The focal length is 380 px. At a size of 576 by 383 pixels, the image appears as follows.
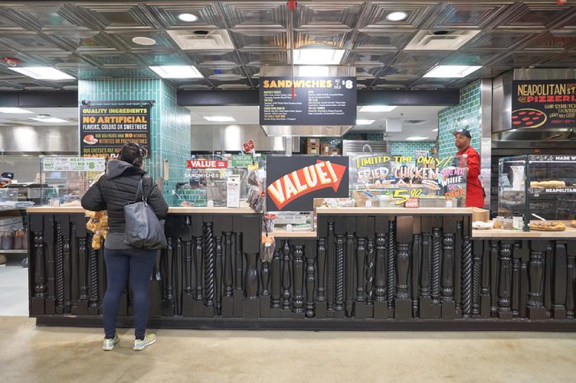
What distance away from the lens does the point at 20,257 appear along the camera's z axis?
6469 millimetres

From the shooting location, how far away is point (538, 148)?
6.02 meters

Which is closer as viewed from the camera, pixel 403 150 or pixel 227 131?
pixel 227 131

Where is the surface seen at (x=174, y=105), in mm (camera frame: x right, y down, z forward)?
(-2056, -1562, 6816)

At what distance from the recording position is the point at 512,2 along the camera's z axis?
3348 mm

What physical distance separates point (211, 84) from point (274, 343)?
4.72m

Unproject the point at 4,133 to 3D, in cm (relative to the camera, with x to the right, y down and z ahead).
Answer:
(-754, -154, 998)

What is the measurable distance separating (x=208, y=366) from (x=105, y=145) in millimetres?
4688

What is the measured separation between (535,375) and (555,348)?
1.92ft

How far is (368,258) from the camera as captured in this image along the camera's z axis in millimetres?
3350

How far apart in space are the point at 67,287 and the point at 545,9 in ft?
16.9

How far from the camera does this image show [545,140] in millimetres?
5930

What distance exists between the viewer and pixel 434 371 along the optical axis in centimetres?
267

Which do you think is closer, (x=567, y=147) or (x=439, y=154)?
(x=567, y=147)

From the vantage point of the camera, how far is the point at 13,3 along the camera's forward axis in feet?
10.9

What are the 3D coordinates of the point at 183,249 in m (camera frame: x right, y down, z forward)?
(-0.95, 0.53, 3.40)

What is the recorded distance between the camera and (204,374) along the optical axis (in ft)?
8.59

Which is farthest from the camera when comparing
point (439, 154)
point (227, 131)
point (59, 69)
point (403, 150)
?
point (403, 150)

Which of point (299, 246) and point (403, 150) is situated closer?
point (299, 246)

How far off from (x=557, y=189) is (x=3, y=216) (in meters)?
8.05

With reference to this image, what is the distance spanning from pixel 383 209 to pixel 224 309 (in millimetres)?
1678

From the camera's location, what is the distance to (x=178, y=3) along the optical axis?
3404 mm

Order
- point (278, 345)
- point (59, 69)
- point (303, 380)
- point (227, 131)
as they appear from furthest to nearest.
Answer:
point (227, 131)
point (59, 69)
point (278, 345)
point (303, 380)
